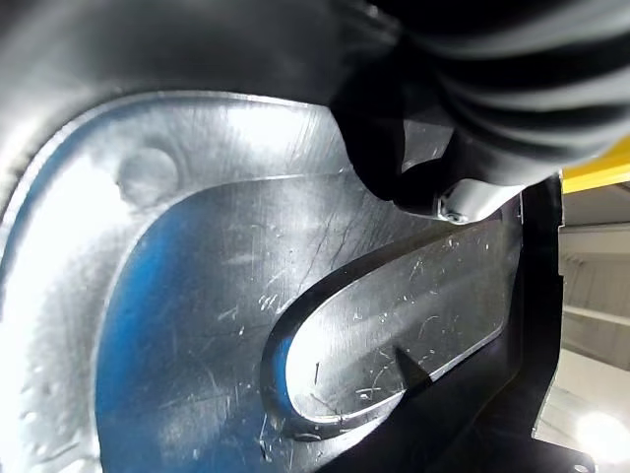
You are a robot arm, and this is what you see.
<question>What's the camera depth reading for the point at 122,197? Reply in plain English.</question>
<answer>69 mm from the camera.</answer>
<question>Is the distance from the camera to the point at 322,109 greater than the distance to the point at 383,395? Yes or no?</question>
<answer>no</answer>
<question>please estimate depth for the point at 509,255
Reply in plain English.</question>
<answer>Somewhere near 195 mm.</answer>
